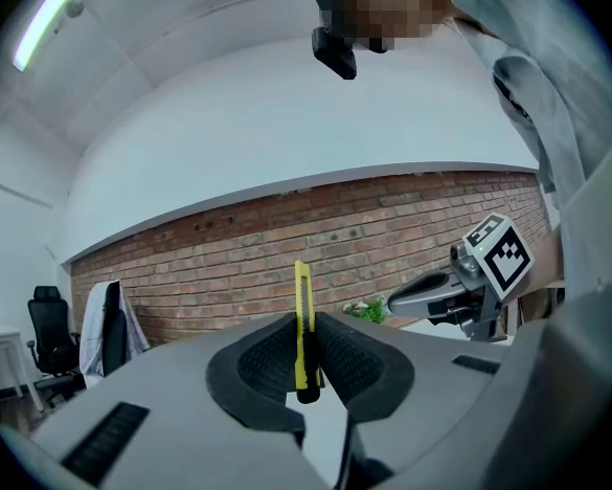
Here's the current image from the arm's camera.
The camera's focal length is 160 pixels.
Q: The point at 306,298: more than 20cm from the lens or not?
A: No
Q: What's the distance from my viewpoint to the point at 255,253? (in cm)
A: 67.8
Q: Estimate depth: the point at 433,136. (in cm)
A: 56.9
Q: Tell me the distance from the viewpoint to the point at 374,116. (in cm)
A: 59.2
